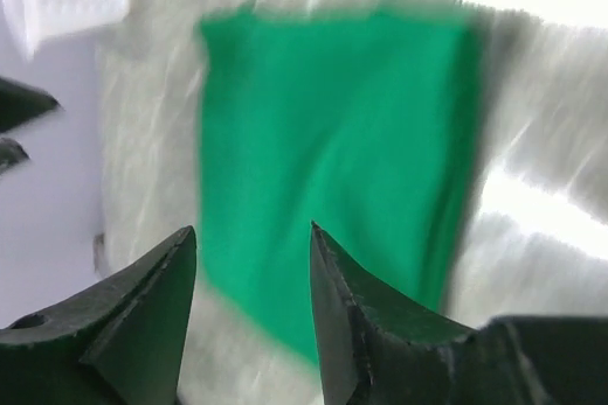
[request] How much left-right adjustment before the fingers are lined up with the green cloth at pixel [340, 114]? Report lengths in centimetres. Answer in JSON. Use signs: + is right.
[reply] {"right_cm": 3.9}
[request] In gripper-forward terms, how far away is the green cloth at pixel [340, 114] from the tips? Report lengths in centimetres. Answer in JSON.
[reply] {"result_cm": 8.2}
